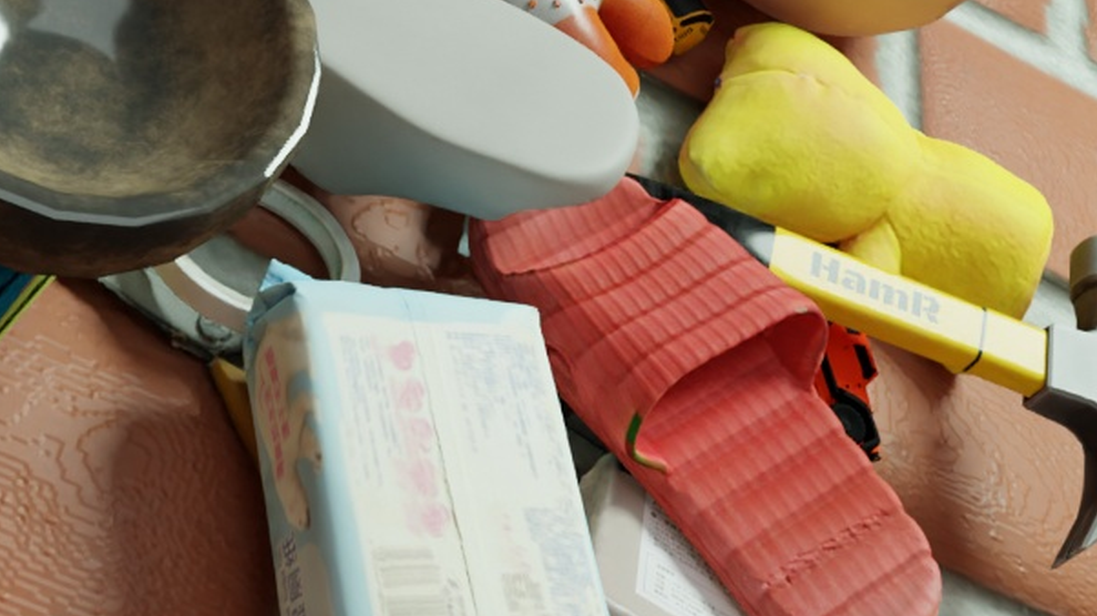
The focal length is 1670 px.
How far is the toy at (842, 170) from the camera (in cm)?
84.9
